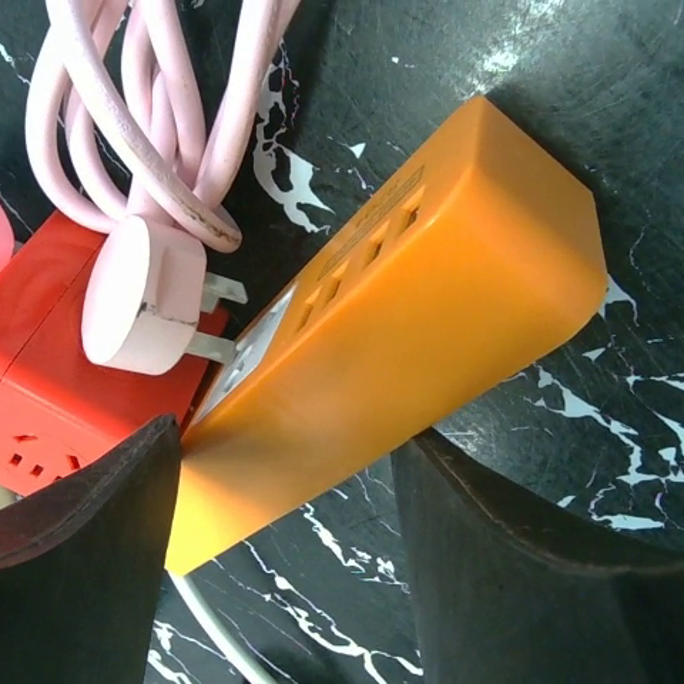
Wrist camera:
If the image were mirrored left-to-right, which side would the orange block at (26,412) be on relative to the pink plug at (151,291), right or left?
right
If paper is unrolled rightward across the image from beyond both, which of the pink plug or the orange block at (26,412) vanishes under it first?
the orange block
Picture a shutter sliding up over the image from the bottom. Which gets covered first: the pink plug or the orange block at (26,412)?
the orange block
